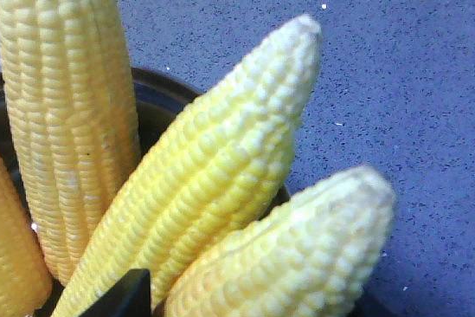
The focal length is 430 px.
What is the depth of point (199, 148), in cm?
11.4
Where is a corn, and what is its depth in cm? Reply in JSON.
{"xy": [63, 54], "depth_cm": 13.3}
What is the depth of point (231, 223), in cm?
12.1
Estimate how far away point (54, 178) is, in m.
0.163
